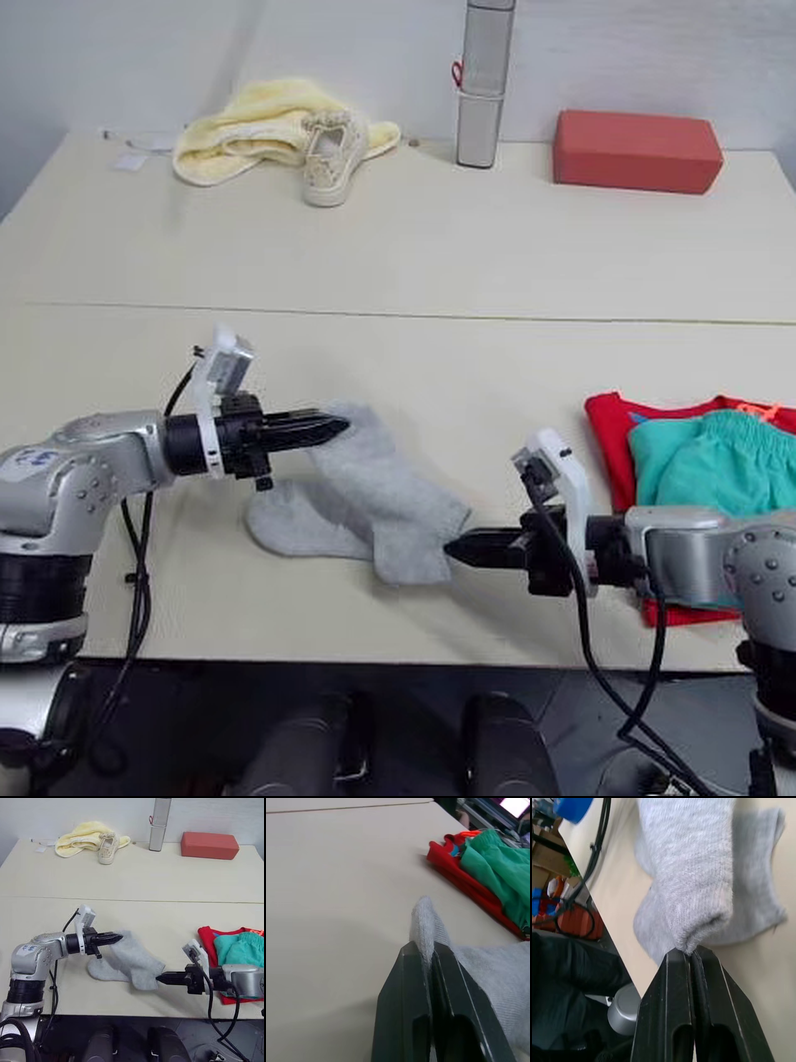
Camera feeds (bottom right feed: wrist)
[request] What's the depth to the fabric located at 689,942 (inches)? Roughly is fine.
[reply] 3 in.
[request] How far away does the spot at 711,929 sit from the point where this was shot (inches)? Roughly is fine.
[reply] 3 in.
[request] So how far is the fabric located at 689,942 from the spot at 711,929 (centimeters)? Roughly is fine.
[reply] 1 cm.
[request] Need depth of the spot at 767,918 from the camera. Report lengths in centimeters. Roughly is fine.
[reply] 12 cm.
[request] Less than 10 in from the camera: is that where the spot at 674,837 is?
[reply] Yes.
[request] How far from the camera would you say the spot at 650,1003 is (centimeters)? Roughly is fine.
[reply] 6 cm.
